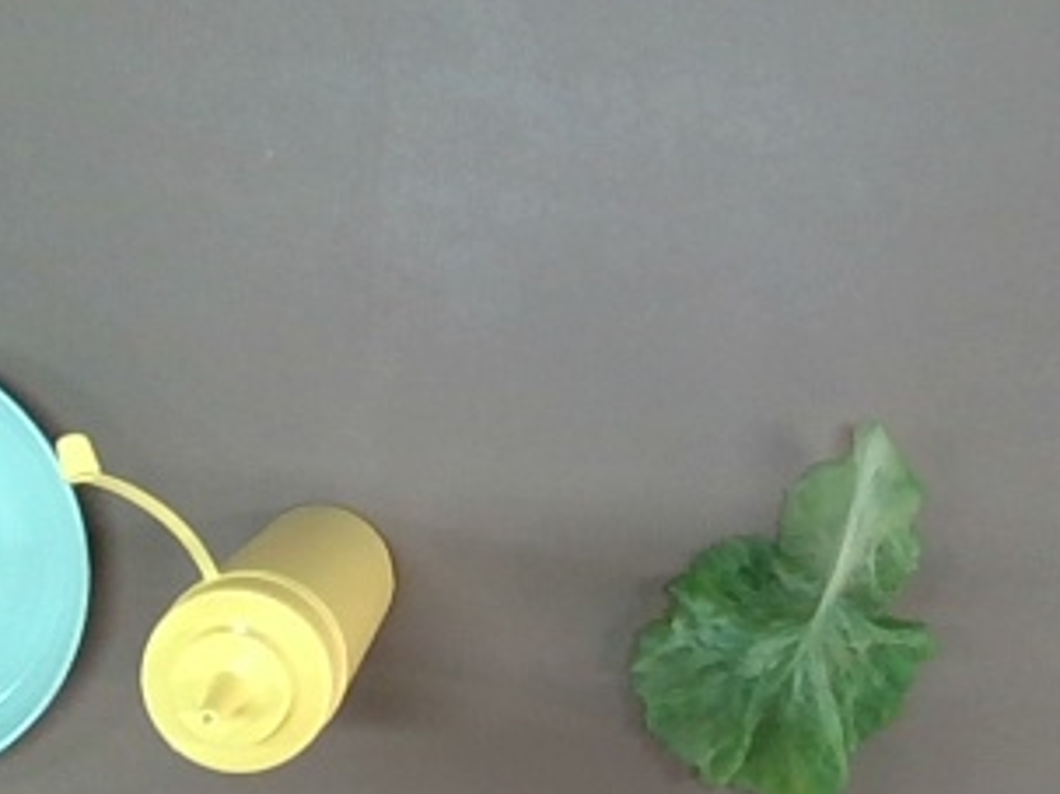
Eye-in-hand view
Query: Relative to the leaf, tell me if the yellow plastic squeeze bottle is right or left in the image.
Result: left
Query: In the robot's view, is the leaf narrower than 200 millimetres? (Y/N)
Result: Y
